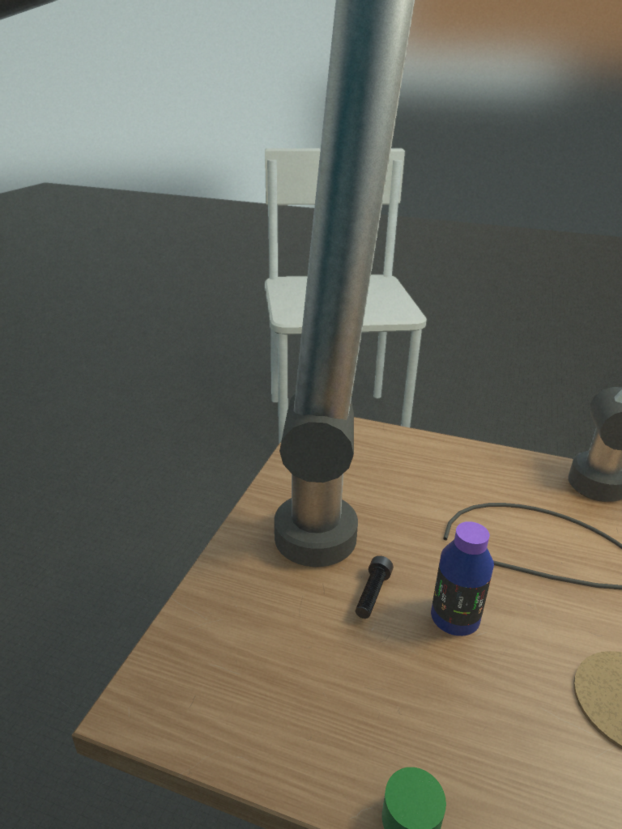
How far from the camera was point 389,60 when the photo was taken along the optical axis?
431 millimetres

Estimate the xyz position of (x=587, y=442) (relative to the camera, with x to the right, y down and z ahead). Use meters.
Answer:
(0.919, 0.093, 1.998)

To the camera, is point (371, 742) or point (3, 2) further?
point (371, 742)

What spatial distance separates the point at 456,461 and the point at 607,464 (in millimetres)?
190

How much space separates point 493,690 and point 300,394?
32.2 centimetres

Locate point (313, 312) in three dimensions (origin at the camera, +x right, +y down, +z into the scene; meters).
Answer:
(0.002, -0.091, 0.537)

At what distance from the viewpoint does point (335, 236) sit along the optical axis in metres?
0.494

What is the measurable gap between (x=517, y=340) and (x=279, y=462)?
2.154 metres

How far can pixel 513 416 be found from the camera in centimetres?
213.4

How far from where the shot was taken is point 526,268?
3641mm

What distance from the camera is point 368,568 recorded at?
2.119 ft

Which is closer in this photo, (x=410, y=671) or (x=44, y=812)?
(x=410, y=671)

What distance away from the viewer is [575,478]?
782 millimetres

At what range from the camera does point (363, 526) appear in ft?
2.369

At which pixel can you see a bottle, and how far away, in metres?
[462, 580], 0.551 metres

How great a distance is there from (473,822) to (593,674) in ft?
0.604

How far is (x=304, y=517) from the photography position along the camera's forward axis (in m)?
0.653

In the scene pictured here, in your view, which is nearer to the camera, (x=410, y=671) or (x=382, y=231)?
(x=410, y=671)
